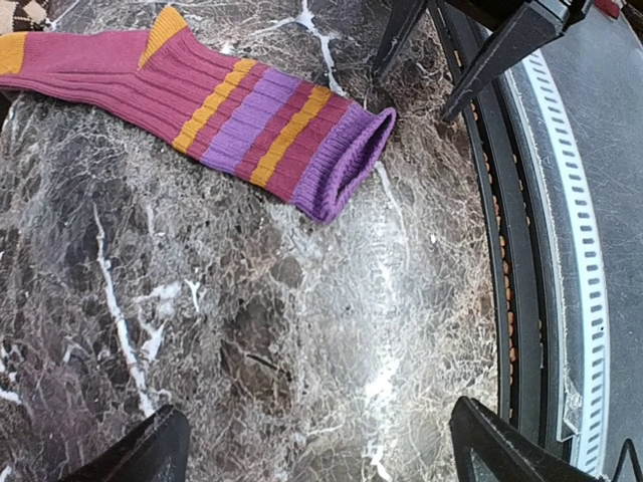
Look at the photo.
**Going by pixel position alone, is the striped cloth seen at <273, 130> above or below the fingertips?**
above

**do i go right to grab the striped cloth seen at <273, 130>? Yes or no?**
no

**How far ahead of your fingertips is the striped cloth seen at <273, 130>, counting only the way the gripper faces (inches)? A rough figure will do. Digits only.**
5

